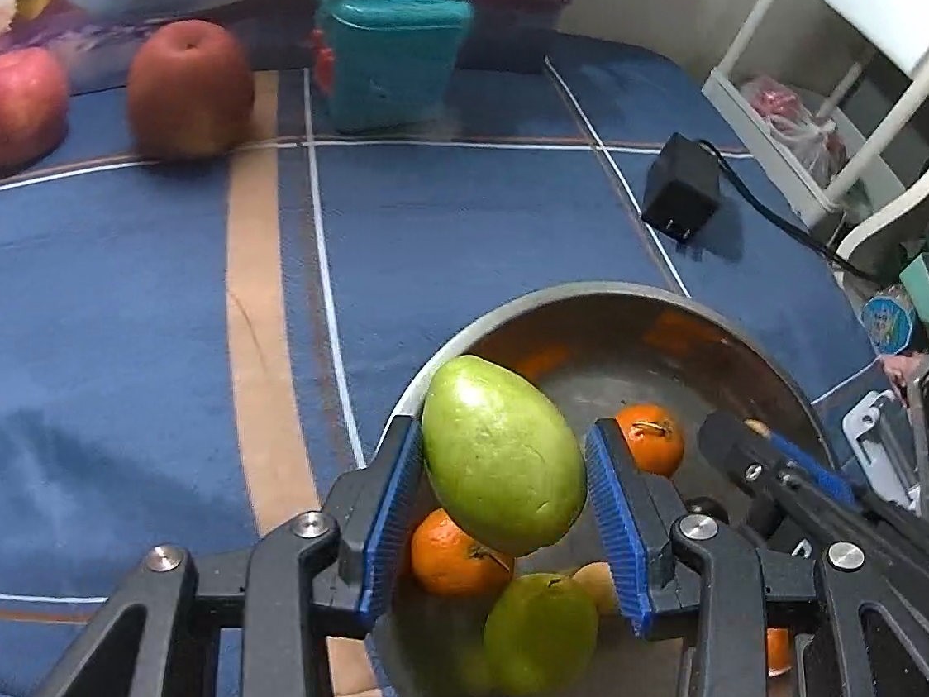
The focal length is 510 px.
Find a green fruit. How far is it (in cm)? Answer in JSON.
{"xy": [505, 461], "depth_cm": 10.9}
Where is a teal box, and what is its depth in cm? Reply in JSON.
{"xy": [390, 43], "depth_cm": 24.2}
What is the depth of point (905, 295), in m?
0.334
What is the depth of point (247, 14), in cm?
26.6
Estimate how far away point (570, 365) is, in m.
0.234
